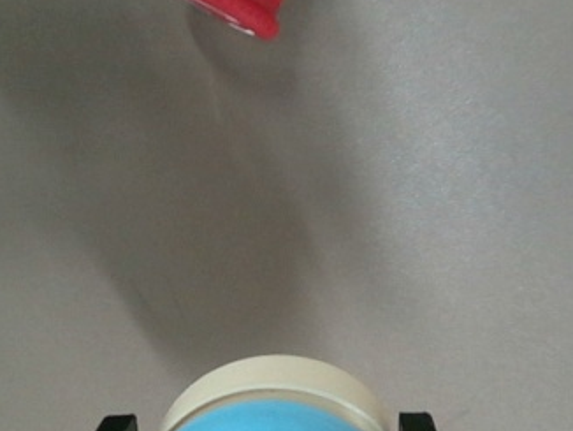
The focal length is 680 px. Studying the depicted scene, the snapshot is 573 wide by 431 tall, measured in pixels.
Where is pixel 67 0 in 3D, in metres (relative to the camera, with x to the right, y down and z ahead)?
(-0.071, -0.070, 0.221)

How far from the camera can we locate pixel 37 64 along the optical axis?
0.741 feet

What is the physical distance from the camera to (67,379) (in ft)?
0.825

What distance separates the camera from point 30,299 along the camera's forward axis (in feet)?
0.803

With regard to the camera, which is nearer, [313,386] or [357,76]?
[313,386]

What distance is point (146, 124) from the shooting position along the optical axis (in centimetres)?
22.9

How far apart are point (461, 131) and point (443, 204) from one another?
0.026 meters

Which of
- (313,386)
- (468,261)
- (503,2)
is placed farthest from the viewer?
(468,261)

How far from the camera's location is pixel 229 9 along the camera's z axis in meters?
0.192

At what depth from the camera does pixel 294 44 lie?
0.223 meters

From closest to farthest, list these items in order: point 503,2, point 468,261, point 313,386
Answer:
point 313,386, point 503,2, point 468,261

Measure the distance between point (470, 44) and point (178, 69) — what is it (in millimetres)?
97

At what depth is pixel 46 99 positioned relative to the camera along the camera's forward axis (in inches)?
8.99

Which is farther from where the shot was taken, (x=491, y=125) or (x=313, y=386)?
(x=491, y=125)

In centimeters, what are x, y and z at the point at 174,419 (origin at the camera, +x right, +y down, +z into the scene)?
(-2.4, 4.3, 14.7)

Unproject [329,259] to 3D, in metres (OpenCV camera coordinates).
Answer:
(0.015, 0.015, 0.239)

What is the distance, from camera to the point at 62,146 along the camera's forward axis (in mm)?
232

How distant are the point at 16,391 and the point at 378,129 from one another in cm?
16.2

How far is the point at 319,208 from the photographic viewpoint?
235 millimetres

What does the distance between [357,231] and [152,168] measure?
2.90 inches

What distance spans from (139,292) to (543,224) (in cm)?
14.4

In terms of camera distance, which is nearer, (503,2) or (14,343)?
(503,2)

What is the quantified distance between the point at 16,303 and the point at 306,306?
10.3 cm
